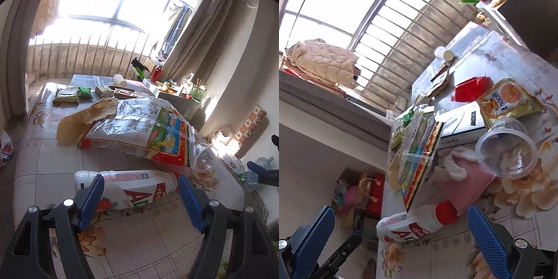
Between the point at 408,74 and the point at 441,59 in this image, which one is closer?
the point at 441,59

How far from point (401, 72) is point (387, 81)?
24.4cm

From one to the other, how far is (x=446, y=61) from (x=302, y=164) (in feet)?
4.20

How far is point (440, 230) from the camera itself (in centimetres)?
30.0

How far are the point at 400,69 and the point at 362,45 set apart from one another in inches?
23.11

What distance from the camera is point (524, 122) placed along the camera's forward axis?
0.25 metres

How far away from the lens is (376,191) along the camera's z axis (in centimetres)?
127.8

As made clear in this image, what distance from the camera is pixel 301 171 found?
1240mm

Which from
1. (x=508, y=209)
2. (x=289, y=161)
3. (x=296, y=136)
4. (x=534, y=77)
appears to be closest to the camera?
(x=508, y=209)

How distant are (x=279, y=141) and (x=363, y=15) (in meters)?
1.72

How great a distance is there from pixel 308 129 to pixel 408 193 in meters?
1.10

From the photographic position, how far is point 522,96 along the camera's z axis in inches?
9.97

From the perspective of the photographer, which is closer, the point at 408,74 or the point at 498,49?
the point at 498,49

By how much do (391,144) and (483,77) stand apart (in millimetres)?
436

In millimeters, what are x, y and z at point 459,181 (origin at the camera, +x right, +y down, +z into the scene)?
(68, 67, 278)

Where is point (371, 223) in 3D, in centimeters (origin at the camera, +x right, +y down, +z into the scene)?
(-35.6, 64.5, 121.6)

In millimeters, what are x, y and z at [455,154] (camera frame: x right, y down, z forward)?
(67, 26, 312)

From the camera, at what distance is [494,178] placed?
26.0cm

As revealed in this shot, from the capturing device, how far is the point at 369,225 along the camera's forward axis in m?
1.20

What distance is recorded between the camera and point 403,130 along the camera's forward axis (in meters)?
0.64

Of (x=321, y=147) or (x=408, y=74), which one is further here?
(x=408, y=74)

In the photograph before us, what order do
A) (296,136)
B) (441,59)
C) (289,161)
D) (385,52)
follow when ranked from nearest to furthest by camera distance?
(441,59)
(296,136)
(289,161)
(385,52)

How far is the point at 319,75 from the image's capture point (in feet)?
4.97
